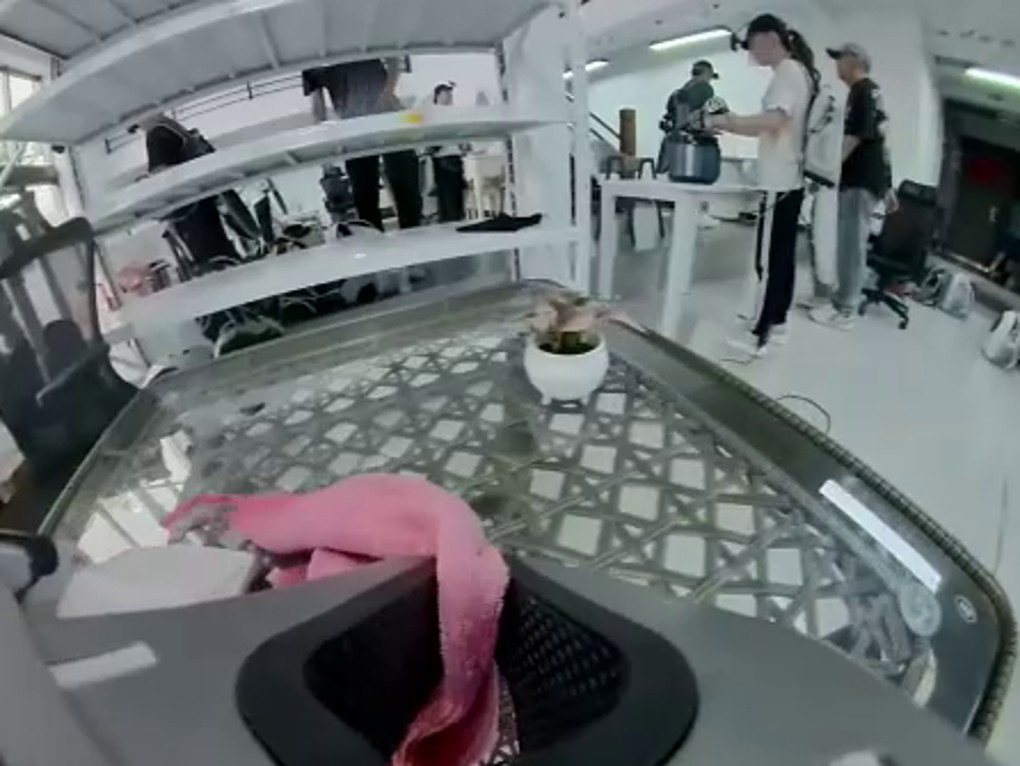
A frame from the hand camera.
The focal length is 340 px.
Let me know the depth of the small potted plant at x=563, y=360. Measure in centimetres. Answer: 23.3
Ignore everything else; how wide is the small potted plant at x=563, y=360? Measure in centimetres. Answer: 5.7
